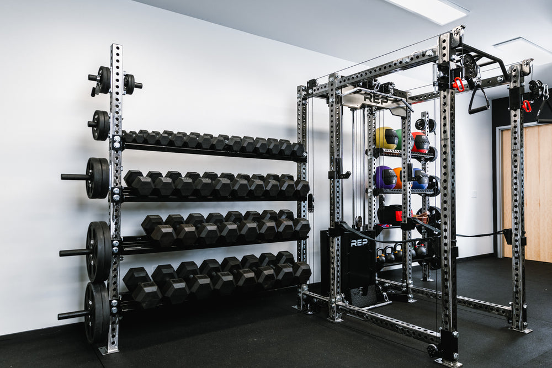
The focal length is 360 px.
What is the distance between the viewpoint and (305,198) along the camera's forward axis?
319cm

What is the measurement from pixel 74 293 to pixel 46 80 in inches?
62.0

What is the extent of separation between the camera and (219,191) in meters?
2.70

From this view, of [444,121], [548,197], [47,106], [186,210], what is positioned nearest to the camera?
[444,121]

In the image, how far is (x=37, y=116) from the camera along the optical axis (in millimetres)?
2605

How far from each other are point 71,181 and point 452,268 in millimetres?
2689

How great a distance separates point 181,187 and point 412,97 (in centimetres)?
254

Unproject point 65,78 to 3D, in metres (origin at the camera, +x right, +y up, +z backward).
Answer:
(-1.57, 0.79, -2.71)

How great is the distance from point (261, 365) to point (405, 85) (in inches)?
163

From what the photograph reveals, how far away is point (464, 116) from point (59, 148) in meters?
5.54

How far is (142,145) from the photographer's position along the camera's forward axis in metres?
2.53

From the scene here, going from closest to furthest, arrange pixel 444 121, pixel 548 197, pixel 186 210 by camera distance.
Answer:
1. pixel 444 121
2. pixel 186 210
3. pixel 548 197

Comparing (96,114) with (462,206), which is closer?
(96,114)

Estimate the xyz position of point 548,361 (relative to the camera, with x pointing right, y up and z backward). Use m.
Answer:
(1.65, -1.07, -2.20)

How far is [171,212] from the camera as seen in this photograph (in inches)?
122

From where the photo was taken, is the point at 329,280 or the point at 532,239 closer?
the point at 329,280

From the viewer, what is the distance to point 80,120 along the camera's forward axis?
2.76m

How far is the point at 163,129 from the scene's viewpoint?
3111mm

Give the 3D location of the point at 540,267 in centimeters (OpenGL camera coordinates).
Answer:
(375, -118, -516)

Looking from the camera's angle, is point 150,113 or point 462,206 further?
point 462,206

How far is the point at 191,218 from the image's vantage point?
9.05 feet

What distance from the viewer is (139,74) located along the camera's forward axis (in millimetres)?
3018

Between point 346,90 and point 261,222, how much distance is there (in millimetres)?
1475
